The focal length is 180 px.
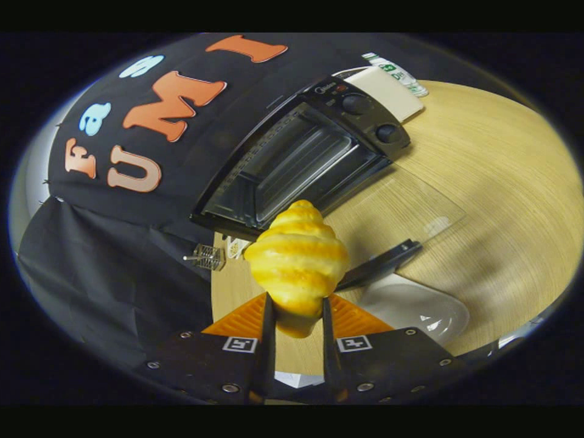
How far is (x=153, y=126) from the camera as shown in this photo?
1.313 ft

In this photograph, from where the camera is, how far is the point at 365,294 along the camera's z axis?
19.6 centimetres

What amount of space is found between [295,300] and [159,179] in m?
0.80

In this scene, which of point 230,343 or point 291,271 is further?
point 291,271

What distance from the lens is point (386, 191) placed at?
245mm

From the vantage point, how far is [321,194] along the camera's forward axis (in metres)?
0.32

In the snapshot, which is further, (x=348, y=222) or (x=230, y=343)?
(x=348, y=222)

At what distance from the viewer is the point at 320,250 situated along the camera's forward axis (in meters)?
0.12

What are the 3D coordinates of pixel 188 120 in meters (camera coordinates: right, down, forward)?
(-0.346, -0.383, 0.450)

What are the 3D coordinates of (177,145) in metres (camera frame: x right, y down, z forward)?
(-0.426, -0.315, 0.512)

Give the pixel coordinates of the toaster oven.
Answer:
(299,158)

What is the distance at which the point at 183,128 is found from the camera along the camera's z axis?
466mm

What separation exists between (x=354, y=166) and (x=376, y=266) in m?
0.18

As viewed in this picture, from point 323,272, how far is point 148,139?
0.74 m

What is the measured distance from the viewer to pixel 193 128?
488 millimetres

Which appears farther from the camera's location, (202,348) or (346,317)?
(346,317)

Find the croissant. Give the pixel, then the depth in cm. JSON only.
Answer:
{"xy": [297, 261], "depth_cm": 11.5}

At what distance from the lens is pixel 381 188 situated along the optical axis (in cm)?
25.4
